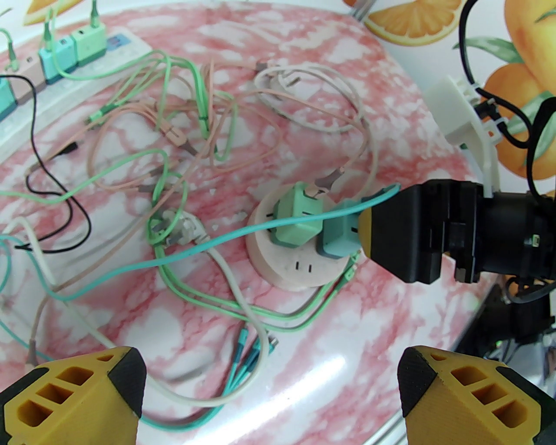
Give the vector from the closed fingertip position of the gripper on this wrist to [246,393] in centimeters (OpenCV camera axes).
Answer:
(-1.5, 10.2, 13.1)

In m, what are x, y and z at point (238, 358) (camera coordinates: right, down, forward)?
(-0.026, 0.113, 0.229)

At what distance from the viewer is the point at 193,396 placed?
0.21 m

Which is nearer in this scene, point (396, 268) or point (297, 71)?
point (396, 268)

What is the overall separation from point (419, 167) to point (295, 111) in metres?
0.23

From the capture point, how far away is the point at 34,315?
17.8 centimetres

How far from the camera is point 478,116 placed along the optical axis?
0.15 meters

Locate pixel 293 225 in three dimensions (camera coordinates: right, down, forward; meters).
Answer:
(0.018, 0.001, 0.217)

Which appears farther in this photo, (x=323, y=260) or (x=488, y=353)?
(x=488, y=353)

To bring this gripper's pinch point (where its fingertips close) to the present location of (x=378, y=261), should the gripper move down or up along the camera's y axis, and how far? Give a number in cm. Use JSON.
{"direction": "up", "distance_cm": 2.1}

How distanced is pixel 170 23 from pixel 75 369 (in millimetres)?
472

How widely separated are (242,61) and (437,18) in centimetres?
53.3

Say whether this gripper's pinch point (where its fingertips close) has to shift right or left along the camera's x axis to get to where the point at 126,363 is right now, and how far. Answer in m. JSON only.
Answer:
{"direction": "left", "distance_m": 0.041}

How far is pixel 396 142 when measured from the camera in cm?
42.8

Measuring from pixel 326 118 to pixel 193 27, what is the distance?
25.8cm

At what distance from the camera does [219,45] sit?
36.8cm

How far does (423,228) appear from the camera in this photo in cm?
15.7

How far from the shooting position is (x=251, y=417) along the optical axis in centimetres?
21.6

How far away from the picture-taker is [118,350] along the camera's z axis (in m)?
0.08

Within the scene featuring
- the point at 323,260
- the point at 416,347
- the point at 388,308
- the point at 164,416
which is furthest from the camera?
the point at 388,308

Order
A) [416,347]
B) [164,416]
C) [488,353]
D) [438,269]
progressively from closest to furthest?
[416,347]
[438,269]
[164,416]
[488,353]

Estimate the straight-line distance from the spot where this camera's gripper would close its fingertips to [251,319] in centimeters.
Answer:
14.6

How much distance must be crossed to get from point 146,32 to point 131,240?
322 millimetres

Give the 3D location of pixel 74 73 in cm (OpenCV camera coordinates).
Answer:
(-21.9, -16.9, 23.7)

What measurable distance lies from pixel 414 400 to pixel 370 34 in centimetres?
77.3

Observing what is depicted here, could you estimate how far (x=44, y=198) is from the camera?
21.2 cm

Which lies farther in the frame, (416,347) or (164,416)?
(164,416)
